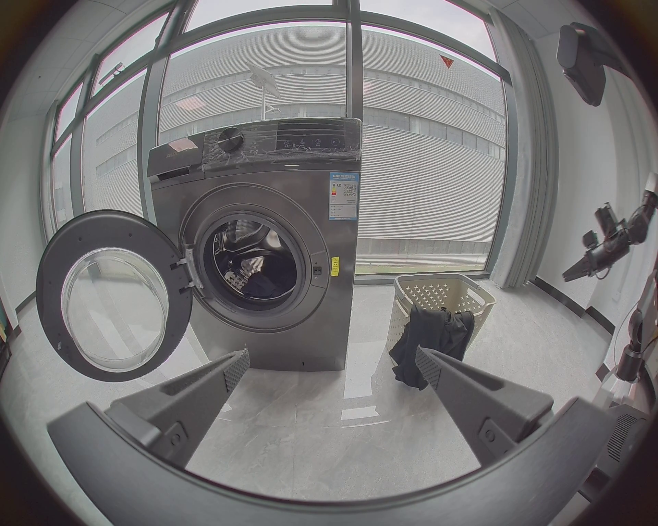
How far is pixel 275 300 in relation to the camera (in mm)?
572

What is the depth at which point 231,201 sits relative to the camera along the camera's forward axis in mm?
390

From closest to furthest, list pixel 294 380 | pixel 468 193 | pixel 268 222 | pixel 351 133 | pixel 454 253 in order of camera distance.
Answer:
pixel 351 133 < pixel 268 222 < pixel 294 380 < pixel 468 193 < pixel 454 253

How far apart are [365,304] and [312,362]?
57.2 cm

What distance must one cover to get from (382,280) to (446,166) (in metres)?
0.98

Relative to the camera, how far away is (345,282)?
47.8 centimetres

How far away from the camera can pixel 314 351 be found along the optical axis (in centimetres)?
59.0

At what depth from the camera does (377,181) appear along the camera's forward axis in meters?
1.09

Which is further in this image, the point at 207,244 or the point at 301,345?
the point at 301,345

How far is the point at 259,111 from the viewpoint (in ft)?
2.82

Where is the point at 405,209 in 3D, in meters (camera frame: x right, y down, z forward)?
(0.545, -0.371, 1.172)

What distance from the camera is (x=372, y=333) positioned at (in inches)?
33.85

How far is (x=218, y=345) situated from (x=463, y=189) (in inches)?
71.19

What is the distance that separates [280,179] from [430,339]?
0.59 metres

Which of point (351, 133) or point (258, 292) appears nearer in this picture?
point (351, 133)

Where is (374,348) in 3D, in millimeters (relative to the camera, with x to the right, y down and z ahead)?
(214, 405, 767)

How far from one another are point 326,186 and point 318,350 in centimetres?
52.8

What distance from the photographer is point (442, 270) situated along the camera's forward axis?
4.601 feet

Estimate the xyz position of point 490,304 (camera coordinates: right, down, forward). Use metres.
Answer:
(0.577, 0.152, 0.484)

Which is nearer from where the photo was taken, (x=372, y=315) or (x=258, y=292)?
(x=258, y=292)

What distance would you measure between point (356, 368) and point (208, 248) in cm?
70.8

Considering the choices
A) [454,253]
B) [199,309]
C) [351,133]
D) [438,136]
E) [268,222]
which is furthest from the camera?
[454,253]

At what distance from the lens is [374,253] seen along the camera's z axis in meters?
1.29
